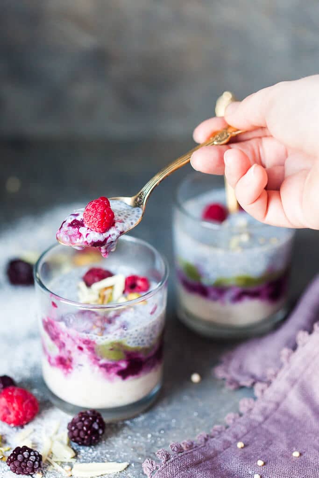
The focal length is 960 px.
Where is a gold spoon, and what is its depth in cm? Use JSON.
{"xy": [172, 168], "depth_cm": 55.6}
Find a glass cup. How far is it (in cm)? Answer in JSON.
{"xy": [102, 332], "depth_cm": 54.4}
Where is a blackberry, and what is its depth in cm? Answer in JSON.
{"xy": [86, 427], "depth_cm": 54.8}
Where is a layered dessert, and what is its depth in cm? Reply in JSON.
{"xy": [228, 264], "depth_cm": 63.5}
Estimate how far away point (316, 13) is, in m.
0.859
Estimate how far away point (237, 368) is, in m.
0.626
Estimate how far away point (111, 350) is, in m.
0.546
